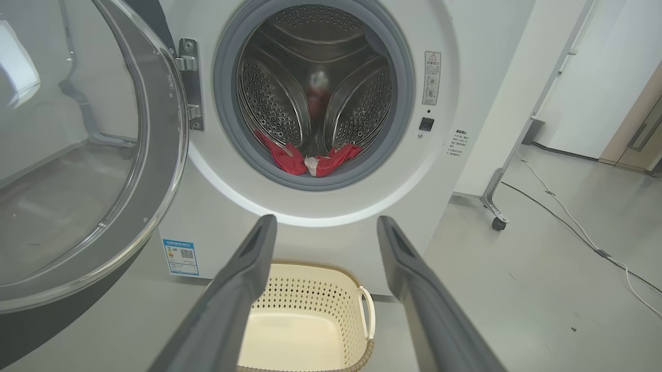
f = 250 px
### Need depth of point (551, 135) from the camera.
About 283.6 centimetres

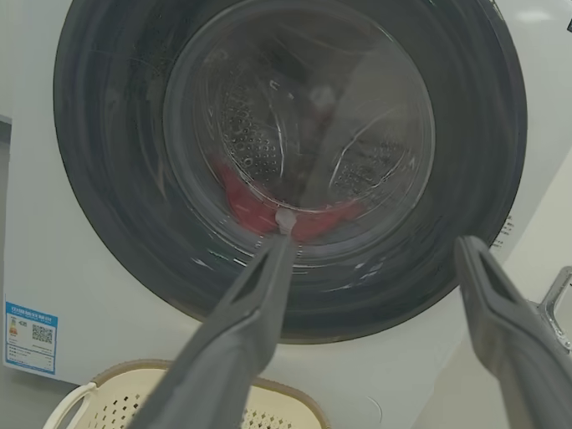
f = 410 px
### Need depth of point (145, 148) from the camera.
About 48.1 centimetres

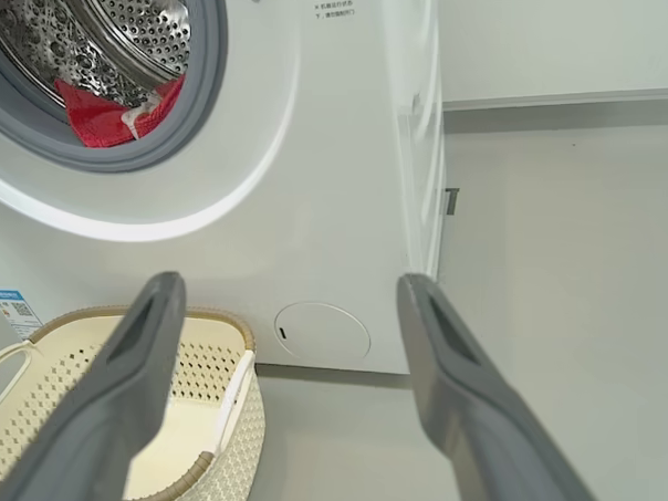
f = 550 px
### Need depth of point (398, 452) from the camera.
About 59.7 centimetres

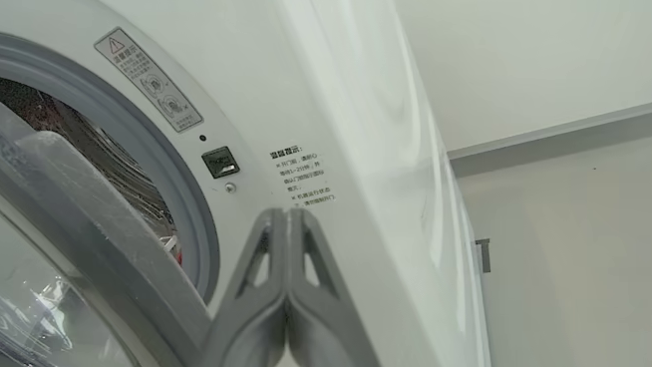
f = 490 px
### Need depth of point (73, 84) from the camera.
About 33.5 centimetres

